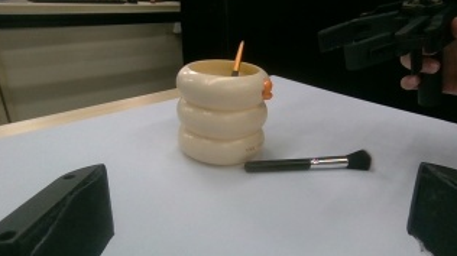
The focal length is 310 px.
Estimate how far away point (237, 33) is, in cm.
145.4
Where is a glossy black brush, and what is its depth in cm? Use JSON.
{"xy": [356, 161], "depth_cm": 35.6}
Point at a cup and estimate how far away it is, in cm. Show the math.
Position in the image: (221, 103)
Opposite edges: (178, 112), (266, 112)
Span in pixels = 266 - 178 = 88 px
True span ≈ 9.5 cm
Depth = focal length · true span / span in pixels = 310 · 9.5 / 88 = 33.5 cm
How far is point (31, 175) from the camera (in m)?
0.31
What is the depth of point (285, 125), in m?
0.47
